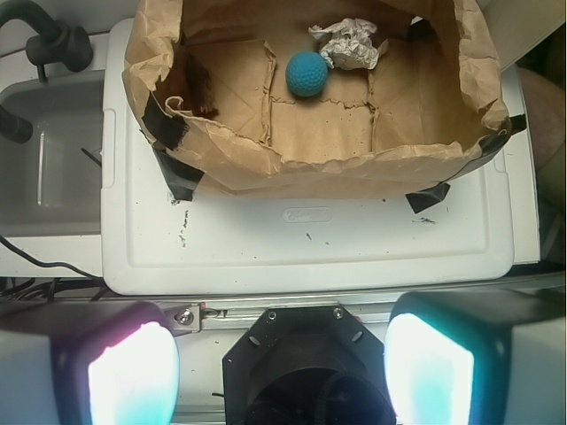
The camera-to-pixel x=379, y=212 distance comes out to 28.3 cm.
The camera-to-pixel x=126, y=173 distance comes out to 29.2 cm.
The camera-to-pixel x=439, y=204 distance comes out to 28.3 cm.
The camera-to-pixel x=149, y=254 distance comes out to 28.7 cm.
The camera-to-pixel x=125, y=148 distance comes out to 29.4 cm.
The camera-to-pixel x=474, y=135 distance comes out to 19.5 cm.
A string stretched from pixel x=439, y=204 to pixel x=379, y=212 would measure 6.2 cm.
